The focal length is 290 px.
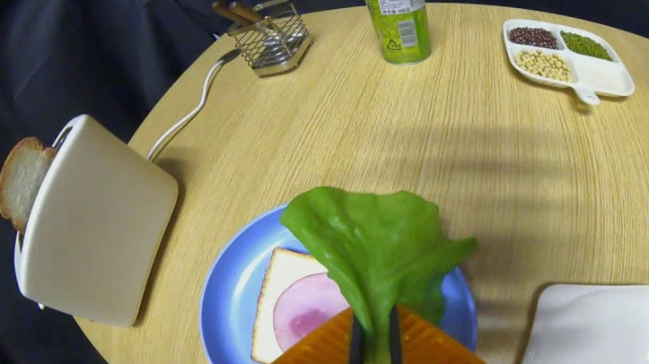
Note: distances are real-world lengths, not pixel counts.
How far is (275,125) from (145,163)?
163mm

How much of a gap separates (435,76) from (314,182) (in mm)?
192

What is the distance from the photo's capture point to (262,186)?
11.96 inches

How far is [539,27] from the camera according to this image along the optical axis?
27.2 cm

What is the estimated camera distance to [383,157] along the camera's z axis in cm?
26.7

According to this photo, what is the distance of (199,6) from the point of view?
736 millimetres

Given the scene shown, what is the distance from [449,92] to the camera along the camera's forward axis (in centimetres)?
27.8

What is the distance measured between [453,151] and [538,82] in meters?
0.143

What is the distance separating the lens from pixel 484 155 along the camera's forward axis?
0.227m

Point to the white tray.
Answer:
(602,345)

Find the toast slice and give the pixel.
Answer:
[19, 180]

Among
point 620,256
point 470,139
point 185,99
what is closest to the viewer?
point 620,256

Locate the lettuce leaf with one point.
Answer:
(376, 251)

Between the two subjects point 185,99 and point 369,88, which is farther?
point 185,99

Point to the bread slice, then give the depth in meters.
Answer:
(275, 287), 0.202 meters

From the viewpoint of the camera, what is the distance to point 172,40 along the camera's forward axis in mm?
783

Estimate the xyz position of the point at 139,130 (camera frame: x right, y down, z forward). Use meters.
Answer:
(-0.402, -0.126, 0.532)

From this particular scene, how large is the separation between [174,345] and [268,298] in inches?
6.49

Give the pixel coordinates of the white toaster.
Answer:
(95,223)

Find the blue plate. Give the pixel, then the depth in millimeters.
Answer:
(230,296), 221 millimeters

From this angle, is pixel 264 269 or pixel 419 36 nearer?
pixel 264 269

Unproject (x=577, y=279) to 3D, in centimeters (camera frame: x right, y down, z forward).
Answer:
(18.1, 8.3, 14.4)

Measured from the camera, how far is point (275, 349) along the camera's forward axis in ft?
0.590
